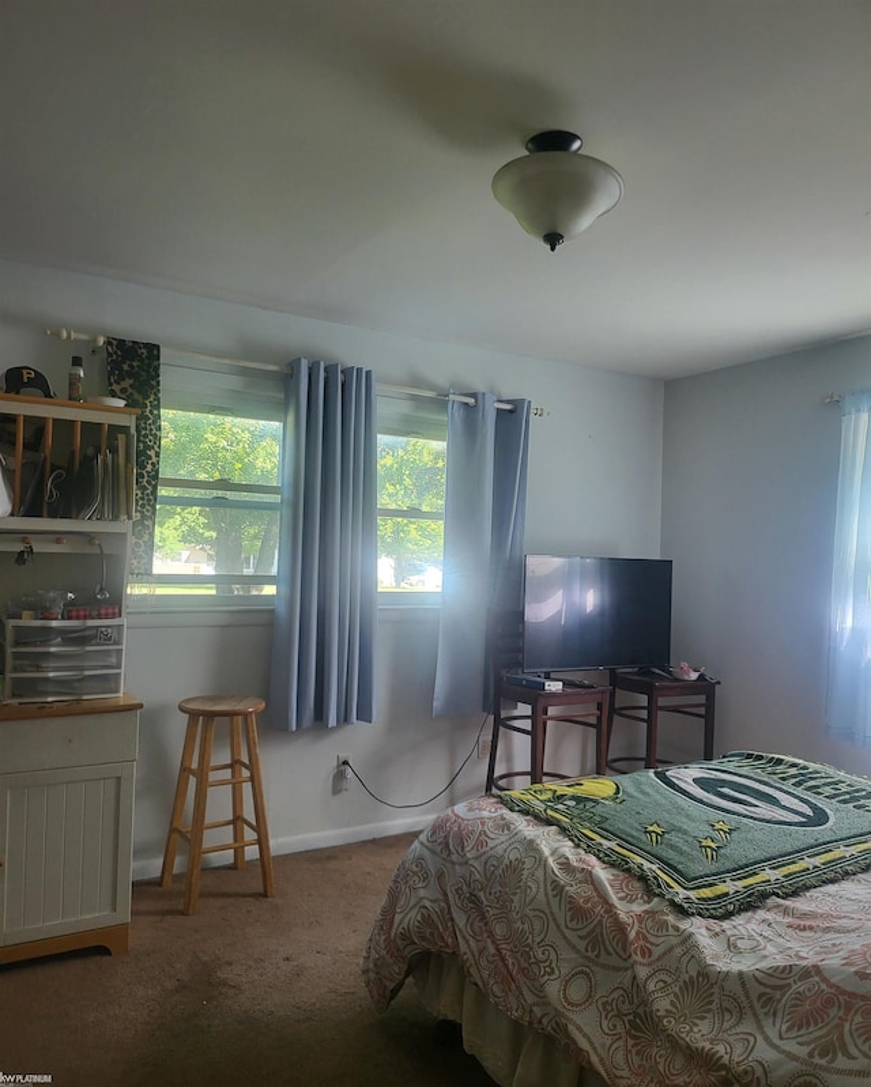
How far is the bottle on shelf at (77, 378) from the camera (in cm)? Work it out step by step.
Endpoints: (77, 355), (75, 401)
Real size ≈ 16.6 cm
Size in the image = √((77 - 75)² + (401 - 355)²) = 46 px
Focal length ≈ 790 px
Distance = focal length × real size / size in the image = 790 × 16.6 / 46 = 285.1 cm
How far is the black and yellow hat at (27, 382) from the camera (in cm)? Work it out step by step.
Endpoints: (2, 379), (50, 385)
Real size ≈ 16.8 cm
Size in the image = √((50 - 2)² + (385 - 379)²) = 48 px
Distance = focal length × real size / size in the image = 790 × 16.8 / 48 = 276.5 cm
